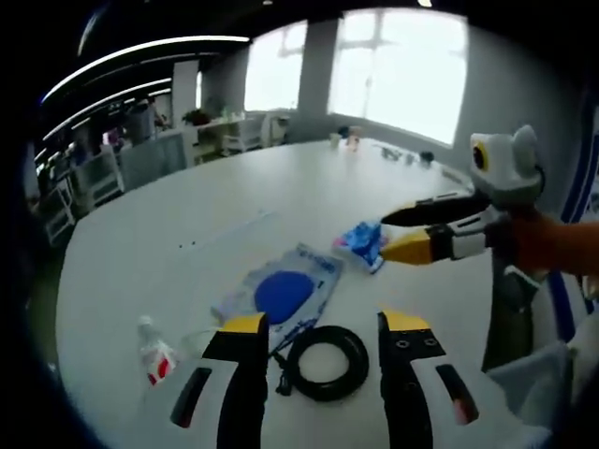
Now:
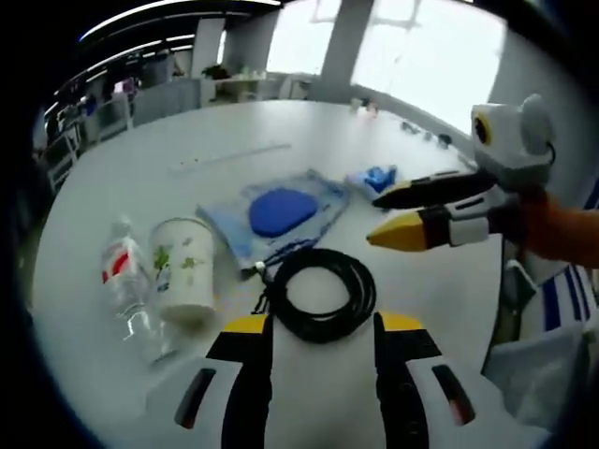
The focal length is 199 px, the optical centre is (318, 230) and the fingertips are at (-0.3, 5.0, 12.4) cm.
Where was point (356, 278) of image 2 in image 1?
[352, 345]
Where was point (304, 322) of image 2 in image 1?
[315, 388]
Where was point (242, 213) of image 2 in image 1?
[249, 304]
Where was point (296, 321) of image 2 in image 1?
[309, 390]
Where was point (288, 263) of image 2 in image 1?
[296, 345]
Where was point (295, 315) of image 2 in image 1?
[307, 385]
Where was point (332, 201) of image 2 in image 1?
[325, 278]
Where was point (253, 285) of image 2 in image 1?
[271, 366]
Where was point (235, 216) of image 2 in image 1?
[244, 308]
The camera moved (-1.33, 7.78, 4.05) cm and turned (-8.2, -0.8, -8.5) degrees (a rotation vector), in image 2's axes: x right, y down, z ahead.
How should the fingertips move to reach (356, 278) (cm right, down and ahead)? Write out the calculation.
Match in image 1: (352, 345)
Lens distortion: too large to triangulate
Depth ≈ 21.8 cm
Right of the camera ≈ 4.3 cm
Down from the camera ≈ 5.4 cm
From the fingertips = (right, down, depth) - fingertips = (4.3, 5.4, 21.8) - (-0.3, 5.0, 12.4) = (4.6, 0.4, 9.4) cm
Between the fingers? no
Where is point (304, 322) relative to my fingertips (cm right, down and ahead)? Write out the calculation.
Match in image 1: (315, 388)
Lens distortion: too large to triangulate
Depth ≈ 16.9 cm
Right of the camera ≈ -1.2 cm
Down from the camera ≈ 8.4 cm
From the fingertips = (right, down, depth) - fingertips = (-1.2, 8.4, 16.9) - (-0.3, 5.0, 12.4) = (-0.9, 3.4, 4.5) cm
Between the fingers? no
